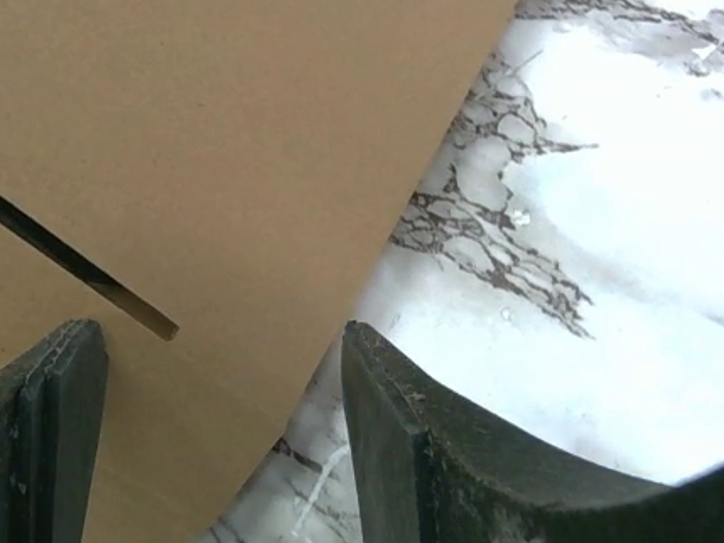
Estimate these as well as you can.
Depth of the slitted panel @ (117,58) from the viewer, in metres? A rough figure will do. 0.14 metres
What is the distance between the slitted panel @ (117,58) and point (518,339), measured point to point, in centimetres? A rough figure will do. 12 centimetres
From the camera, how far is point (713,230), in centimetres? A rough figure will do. 20 centimetres
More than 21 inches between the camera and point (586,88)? nope
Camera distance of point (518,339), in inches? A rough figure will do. 8 inches
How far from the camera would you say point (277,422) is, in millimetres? 179 millimetres
